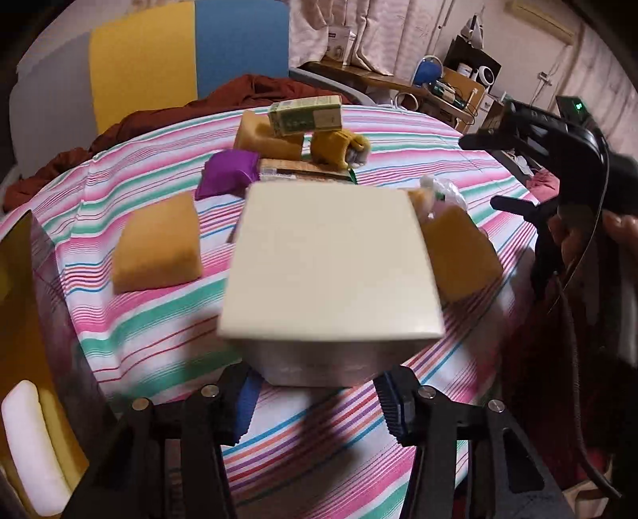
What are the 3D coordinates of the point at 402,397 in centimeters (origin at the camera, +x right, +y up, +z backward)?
(3.1, -4.2, -7.7)

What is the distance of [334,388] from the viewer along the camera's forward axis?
5.37 inches

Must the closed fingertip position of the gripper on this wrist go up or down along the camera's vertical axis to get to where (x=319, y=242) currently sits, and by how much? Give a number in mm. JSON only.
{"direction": "up", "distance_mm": 44}

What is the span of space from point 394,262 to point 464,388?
0.495ft

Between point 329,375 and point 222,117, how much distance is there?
41.8 cm

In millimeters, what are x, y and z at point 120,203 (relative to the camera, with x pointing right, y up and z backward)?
(-209, 81, -191)

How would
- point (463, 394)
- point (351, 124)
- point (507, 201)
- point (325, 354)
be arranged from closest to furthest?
point (325, 354) → point (463, 394) → point (507, 201) → point (351, 124)

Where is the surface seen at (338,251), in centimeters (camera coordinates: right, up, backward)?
(0.6, 0.7, -6.2)

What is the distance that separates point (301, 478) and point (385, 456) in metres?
0.051

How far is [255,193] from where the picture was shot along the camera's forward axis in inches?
2.91

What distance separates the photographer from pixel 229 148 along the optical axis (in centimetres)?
26.8

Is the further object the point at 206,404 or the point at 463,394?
the point at 463,394

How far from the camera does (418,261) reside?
62 mm

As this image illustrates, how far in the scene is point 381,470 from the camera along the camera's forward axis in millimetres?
110

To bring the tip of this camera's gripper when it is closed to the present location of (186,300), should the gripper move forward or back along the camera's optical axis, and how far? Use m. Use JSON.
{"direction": "forward", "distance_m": 0.020}

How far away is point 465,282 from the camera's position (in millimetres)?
160

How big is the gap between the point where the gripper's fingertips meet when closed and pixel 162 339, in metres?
0.099

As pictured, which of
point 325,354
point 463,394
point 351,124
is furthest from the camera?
point 351,124

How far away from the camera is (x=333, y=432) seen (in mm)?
121

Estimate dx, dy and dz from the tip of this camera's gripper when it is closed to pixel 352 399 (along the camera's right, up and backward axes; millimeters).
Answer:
(22, -37, -3)

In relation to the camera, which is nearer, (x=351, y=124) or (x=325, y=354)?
(x=325, y=354)

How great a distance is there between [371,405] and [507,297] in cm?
19.3

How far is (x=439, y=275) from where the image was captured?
0.576 ft

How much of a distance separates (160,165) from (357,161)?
23.8 cm

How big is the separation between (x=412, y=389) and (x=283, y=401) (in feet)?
0.255

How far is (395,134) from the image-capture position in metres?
0.394
